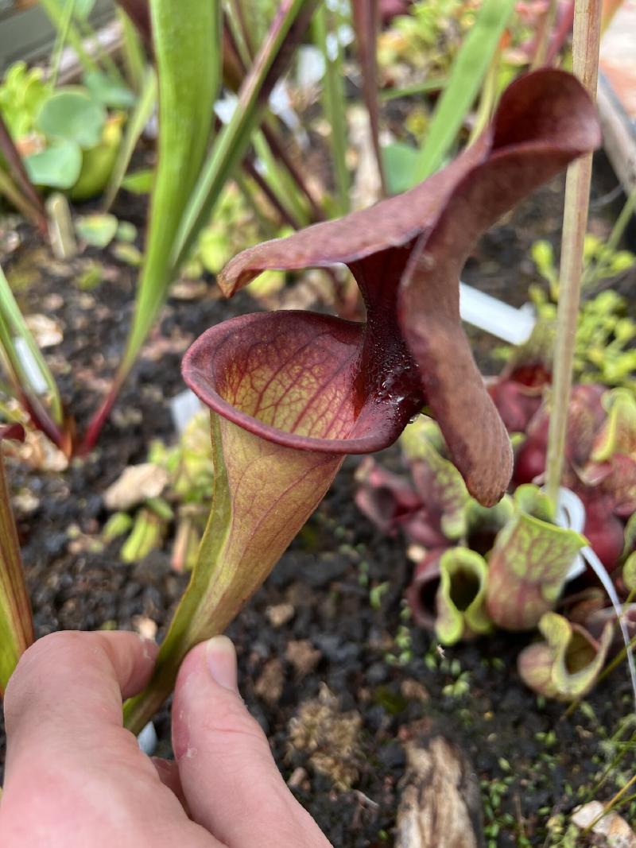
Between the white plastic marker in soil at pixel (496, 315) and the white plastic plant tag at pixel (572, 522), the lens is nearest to the white plastic plant tag.
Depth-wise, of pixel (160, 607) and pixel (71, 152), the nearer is pixel (160, 607).
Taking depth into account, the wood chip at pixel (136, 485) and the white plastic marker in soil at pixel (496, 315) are twenty-one centimetres apart.
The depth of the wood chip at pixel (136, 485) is forty-two centimetres.
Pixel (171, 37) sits thirty-three centimetres from the camera.
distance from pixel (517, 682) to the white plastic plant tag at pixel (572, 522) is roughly seven centimetres
